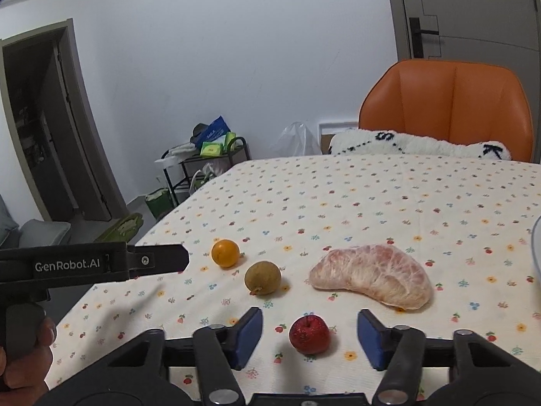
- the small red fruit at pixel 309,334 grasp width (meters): 0.024
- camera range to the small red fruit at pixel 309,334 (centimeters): 16.5
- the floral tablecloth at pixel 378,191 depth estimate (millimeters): 338
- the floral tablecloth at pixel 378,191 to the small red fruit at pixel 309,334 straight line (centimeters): 22.5
